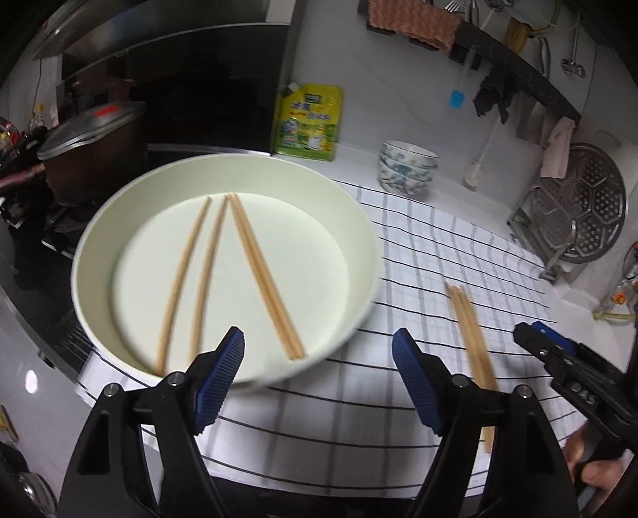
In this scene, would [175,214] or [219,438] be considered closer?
[219,438]

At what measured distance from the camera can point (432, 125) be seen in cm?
43.9

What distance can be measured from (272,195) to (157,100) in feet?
1.43

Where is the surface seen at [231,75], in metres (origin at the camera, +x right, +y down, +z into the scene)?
(-0.173, -0.378, 0.349)

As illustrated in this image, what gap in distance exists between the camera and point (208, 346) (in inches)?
6.89

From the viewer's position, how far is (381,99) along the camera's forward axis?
0.42 m

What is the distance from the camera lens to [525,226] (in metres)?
0.52

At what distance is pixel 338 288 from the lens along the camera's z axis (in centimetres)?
24.4

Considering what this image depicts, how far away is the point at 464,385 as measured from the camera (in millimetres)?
67

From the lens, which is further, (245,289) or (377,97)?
(377,97)

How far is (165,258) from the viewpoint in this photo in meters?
0.22

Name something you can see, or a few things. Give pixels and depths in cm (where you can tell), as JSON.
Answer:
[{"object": "checked cloth", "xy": [419, 247], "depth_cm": 35.9}, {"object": "round metal steamer rack", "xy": [589, 203]}, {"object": "yellow pouch", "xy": [309, 119], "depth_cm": 45.7}, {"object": "dark pot", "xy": [92, 147]}, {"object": "cream basin", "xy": [359, 222], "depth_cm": 24.6}]

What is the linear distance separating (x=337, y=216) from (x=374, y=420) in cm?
22.0

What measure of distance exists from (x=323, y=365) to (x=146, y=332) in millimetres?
163

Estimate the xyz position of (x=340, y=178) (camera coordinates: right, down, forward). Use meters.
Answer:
(0.043, -0.176, 0.463)

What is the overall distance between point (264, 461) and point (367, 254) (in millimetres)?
200

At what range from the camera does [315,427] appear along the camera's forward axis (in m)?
0.17
